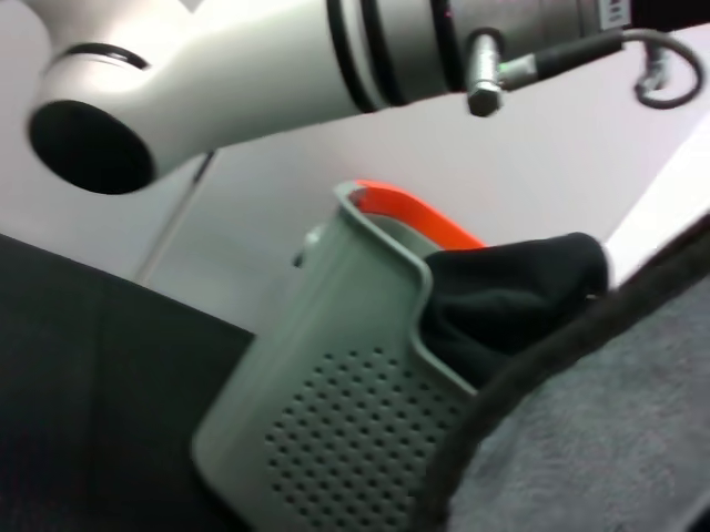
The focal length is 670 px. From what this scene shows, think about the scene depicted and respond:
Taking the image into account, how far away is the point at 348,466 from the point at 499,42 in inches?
9.56

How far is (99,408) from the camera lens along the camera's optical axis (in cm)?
41.4

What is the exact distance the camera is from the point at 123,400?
1.420 feet

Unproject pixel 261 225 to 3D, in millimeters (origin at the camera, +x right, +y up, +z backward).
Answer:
(-86, 36, -571)

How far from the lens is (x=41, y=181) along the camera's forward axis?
1.680 ft

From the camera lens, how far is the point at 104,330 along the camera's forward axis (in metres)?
0.485

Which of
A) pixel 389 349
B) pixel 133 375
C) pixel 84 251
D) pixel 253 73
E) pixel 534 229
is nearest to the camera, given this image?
pixel 253 73

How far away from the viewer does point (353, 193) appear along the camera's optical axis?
0.432 m

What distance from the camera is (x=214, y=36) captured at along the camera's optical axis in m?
0.230

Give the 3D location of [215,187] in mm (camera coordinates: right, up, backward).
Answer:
(-119, 65, -548)

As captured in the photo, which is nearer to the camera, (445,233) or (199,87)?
(199,87)

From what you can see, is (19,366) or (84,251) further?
(84,251)

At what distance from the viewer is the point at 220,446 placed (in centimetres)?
39.6

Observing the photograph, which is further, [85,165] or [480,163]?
[480,163]

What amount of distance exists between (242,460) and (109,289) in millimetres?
218

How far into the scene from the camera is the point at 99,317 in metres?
0.495

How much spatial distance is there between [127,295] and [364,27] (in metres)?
0.392

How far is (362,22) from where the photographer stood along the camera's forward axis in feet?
0.696

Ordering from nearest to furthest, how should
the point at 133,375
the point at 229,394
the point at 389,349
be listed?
1. the point at 389,349
2. the point at 229,394
3. the point at 133,375

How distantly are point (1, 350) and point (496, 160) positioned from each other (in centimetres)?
41.7

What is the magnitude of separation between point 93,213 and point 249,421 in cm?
24.5

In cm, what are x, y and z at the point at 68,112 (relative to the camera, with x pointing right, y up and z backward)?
(-10.2, 5.4, -23.5)
